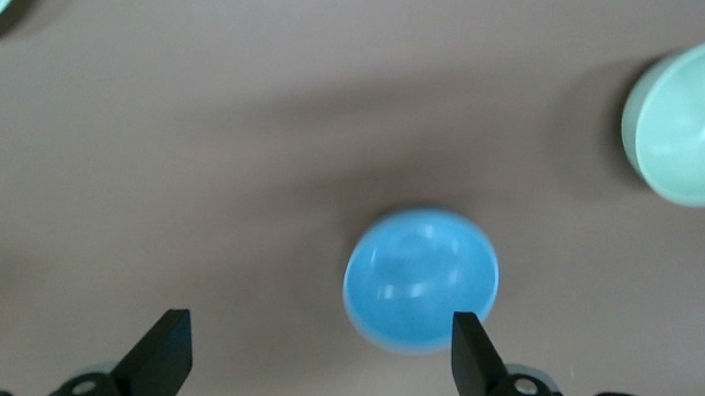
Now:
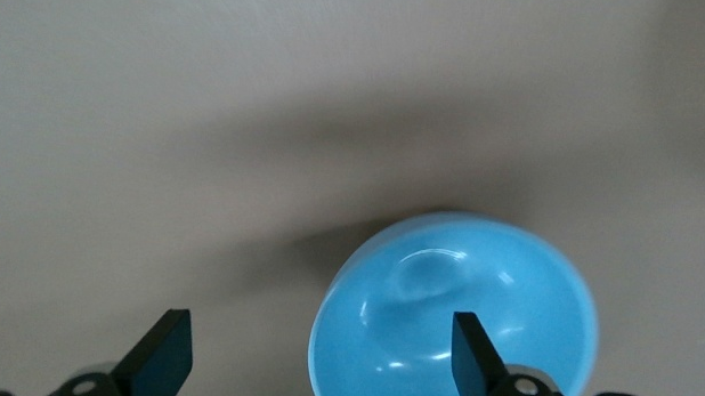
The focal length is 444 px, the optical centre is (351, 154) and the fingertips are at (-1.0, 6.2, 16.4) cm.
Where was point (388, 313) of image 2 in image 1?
[388, 264]
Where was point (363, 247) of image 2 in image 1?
[373, 229]
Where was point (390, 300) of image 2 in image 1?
[389, 257]
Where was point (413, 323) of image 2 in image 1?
[403, 269]
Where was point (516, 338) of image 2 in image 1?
[458, 283]
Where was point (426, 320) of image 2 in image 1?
[409, 267]
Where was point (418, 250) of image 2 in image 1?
[406, 232]
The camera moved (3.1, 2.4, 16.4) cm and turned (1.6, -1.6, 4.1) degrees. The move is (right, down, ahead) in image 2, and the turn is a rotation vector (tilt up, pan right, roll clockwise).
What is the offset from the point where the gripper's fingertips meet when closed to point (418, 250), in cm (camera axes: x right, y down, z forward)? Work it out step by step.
Same point in image 1: (406, 232)
Lens distortion: small
With the camera's turn undone = (406, 232) rotated by (-1.6, 1.6, -4.1) degrees = (425, 241)
Disparity in y = 241 - 250 = -9 px, too small to triangulate
Depth by eye ~ 24.4 cm
Right of the camera = (x - centre x) * depth / focal length = (418 - 351) * 24.4 / 444 = 3.7 cm
Down from the camera = (y - centre y) * depth / focal length = (250 - 154) * 24.4 / 444 = 5.3 cm
Offset = (right, down, depth) - fingertips = (3.7, 5.3, 24.4) - (-1.0, 6.2, 16.4) = (4.7, -0.9, 8.0) cm
Would the fingertips close on that exact spot? no
